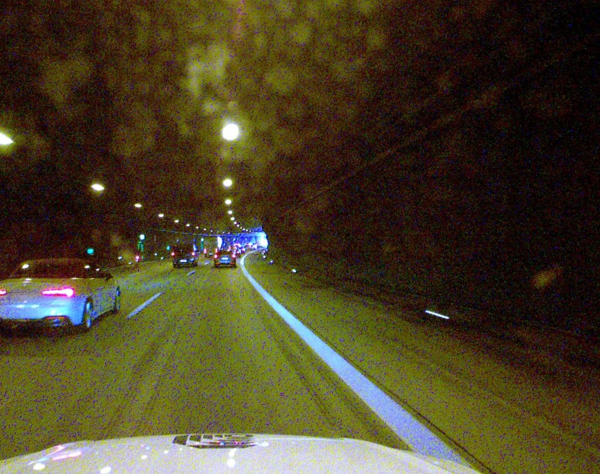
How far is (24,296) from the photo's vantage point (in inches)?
273

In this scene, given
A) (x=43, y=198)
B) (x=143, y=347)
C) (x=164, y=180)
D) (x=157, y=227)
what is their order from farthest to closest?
(x=157, y=227) > (x=43, y=198) > (x=164, y=180) > (x=143, y=347)

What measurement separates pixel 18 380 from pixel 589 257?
25.8 feet

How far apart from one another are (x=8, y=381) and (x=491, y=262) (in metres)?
8.72

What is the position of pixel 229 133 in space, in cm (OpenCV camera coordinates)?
(-223, -308, 1485)

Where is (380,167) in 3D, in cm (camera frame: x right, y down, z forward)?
(237, -215, 1642)

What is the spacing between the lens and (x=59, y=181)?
21824mm

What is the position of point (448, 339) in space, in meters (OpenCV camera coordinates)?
(2.31, 1.64, 8.59)

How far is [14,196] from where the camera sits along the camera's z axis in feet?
77.0

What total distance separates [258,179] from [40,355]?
2064 cm

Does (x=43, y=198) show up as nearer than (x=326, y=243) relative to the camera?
No

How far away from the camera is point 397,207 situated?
49.2ft

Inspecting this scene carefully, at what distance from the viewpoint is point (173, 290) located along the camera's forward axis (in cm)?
1763

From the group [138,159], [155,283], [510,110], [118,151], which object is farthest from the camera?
[155,283]

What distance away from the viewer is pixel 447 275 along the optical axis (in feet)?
40.0

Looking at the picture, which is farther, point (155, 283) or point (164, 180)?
point (164, 180)

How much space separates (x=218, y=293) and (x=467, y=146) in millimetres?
9061

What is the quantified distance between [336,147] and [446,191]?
26.1 ft

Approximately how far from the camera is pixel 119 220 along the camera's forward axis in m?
47.4

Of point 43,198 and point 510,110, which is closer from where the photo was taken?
point 510,110

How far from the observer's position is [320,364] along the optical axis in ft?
21.6

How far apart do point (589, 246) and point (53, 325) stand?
8.00m

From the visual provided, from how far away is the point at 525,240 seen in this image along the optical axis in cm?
931
